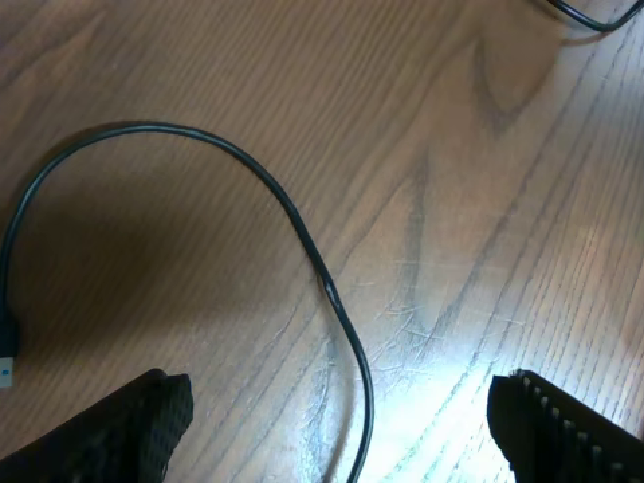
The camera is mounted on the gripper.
Please report the distance between the lens and the point at (455,138).
Approximately 25.4 cm
Give me the range from the camera to the point at (344,416).
Approximately 22.2 cm
Estimate the camera's range to the point at (43,228).
Approximately 20.9 cm
Let me know the depth of the point at (400,52).
Approximately 25.5 cm
Could you check which is nearer to the camera, the point at (409,110) or the point at (299,452)?
The point at (299,452)
Compute the depth of the point at (344,436) in camera coordinates.
Approximately 22.1 cm
